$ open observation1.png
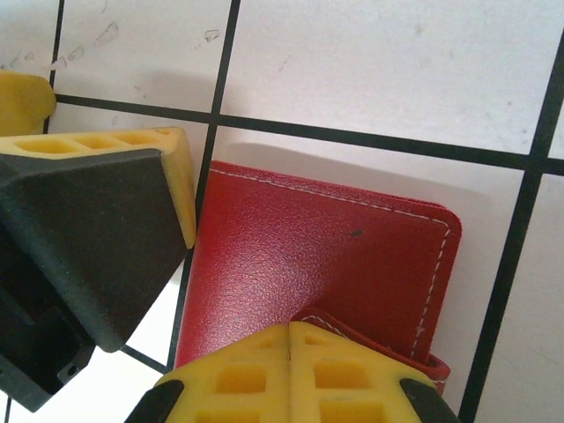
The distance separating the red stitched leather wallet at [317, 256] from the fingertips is 2.6 cm.
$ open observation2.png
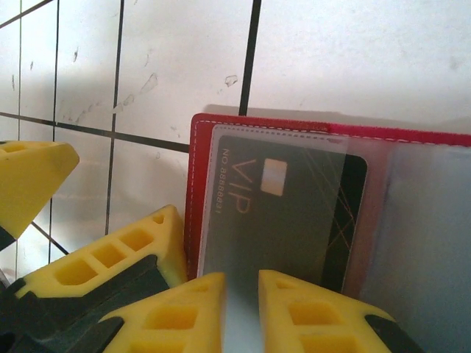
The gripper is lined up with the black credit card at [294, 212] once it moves 1.6 cm to the right and 2.3 cm up.
